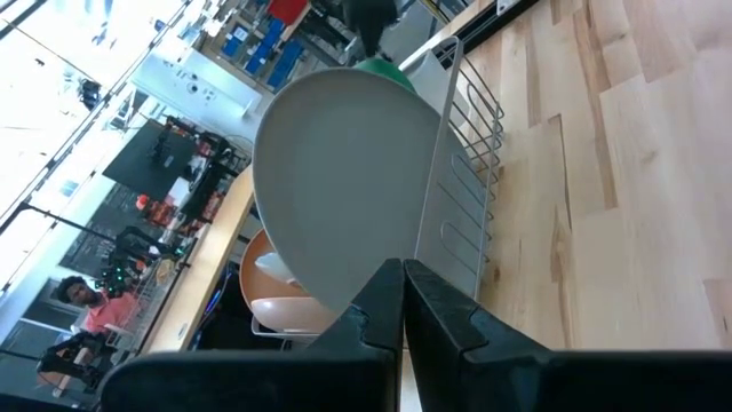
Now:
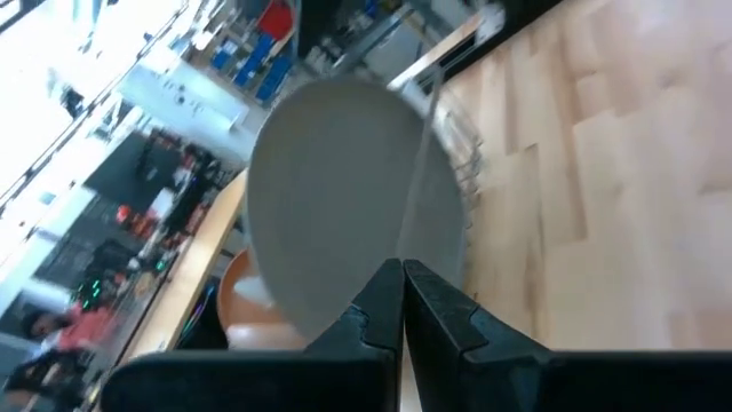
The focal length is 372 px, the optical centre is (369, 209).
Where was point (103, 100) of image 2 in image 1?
[119, 90]
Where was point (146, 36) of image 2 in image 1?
[158, 24]
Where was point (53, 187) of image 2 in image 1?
[74, 177]
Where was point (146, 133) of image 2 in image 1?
[161, 122]
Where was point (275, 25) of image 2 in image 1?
[285, 10]
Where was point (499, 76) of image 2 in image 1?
[520, 46]
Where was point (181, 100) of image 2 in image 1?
[194, 88]
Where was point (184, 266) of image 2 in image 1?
[203, 251]
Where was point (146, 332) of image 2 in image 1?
[169, 316]
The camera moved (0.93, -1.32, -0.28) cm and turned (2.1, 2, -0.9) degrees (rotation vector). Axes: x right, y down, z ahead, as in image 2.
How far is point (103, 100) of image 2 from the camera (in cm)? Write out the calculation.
Same point in image 1: (119, 90)
Lens distortion: small
With the camera's turn undone = (119, 90) rotated by (-2.1, -2, 0.9) degrees = (105, 98)
Shift in x = 105 - 103 = 2 px, too small to triangulate
Depth ≈ 376.4 cm
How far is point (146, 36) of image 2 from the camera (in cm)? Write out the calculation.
Same point in image 1: (158, 24)
Lens distortion: small
With the camera's turn undone = (158, 24) rotated by (-2.1, -2, 0.9) degrees = (147, 34)
Shift in y = 34 - 36 = -2 px, too small to triangulate
Depth ≈ 402.1 cm
